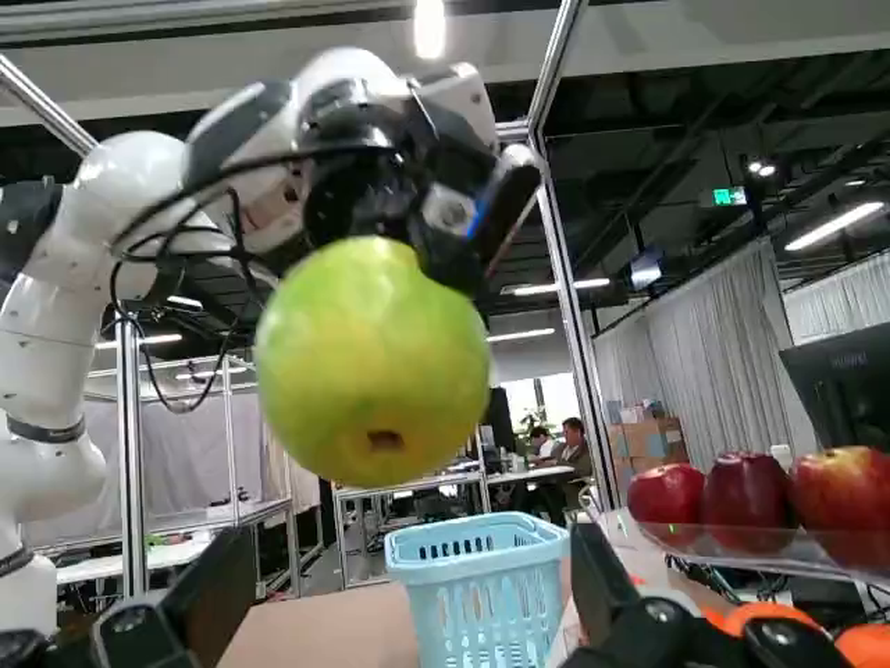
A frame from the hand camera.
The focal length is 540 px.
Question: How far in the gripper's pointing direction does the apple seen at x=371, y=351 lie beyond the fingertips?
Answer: 5.4 cm

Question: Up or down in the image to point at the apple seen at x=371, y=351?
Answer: up

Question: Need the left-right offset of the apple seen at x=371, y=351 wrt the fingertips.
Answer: left 2.0 cm

